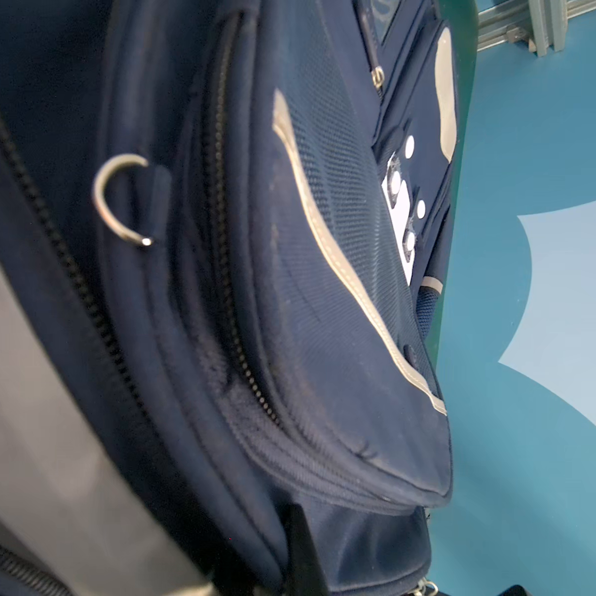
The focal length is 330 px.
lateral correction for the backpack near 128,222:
3 centimetres to the left
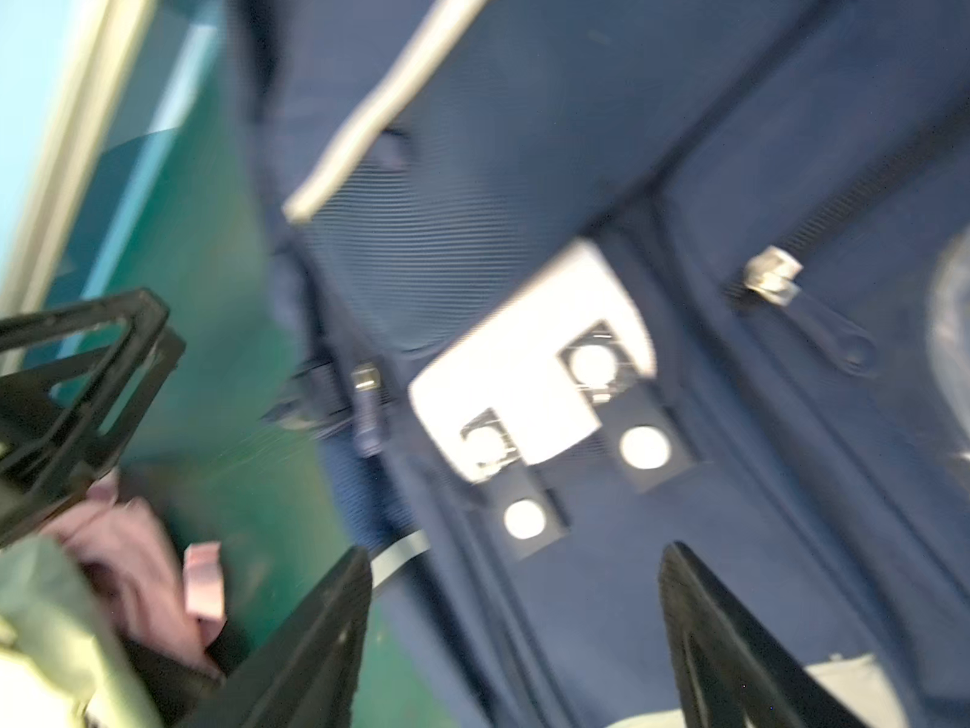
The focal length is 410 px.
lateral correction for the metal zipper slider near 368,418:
7 centimetres to the left
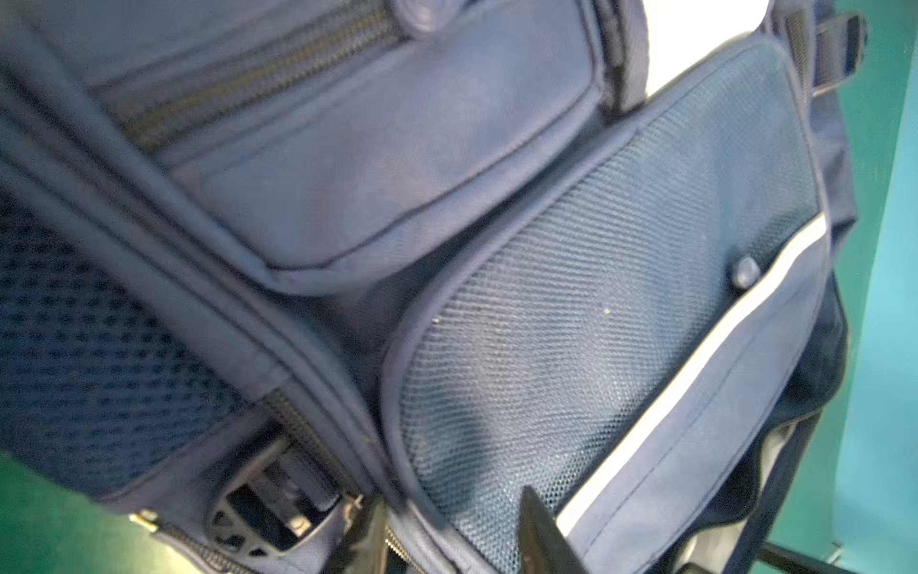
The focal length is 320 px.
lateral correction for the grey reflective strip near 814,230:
17 centimetres to the right
